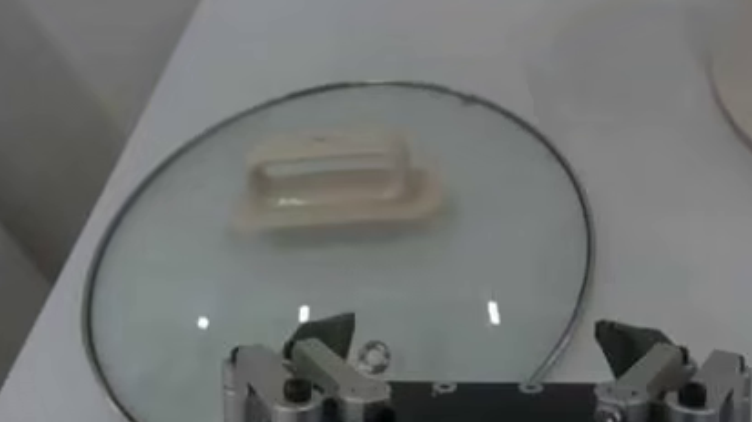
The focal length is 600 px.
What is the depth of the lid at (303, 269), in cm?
33.0
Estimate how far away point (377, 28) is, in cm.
51.8
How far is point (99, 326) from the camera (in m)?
0.313
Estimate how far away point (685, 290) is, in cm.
31.2
